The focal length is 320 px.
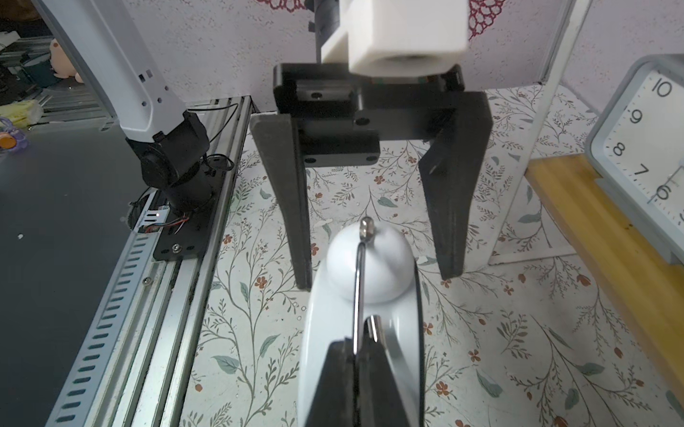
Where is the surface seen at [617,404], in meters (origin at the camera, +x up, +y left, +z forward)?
(-0.176, -0.275, 0.326)

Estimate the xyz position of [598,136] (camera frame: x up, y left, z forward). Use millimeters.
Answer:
(68, -239, 282)

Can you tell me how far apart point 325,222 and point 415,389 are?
1.294ft

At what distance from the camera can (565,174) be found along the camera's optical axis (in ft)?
0.975

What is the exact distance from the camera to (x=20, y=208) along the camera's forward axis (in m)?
0.570

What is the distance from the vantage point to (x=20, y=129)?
691mm

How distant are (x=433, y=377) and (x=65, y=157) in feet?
2.492

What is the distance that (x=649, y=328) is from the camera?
0.687ft

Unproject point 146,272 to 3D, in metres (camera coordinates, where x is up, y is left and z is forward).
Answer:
(-0.073, 0.269, 0.465)

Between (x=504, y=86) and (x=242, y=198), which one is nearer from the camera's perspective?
(x=242, y=198)

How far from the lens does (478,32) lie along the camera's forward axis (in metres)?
0.679

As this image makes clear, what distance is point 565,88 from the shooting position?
0.678 m

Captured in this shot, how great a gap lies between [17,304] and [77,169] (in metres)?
0.265

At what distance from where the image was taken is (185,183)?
0.476m

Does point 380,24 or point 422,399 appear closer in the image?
point 380,24

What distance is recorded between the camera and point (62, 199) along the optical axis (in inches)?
22.72

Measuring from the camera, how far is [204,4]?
23.96 inches

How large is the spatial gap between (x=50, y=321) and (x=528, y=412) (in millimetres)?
566

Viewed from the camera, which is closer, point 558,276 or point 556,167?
point 556,167

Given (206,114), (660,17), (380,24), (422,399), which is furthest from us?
(206,114)

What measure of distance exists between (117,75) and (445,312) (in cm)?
45.3

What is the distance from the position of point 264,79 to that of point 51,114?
511 millimetres

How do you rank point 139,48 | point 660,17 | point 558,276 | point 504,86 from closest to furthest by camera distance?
1. point 139,48
2. point 558,276
3. point 660,17
4. point 504,86
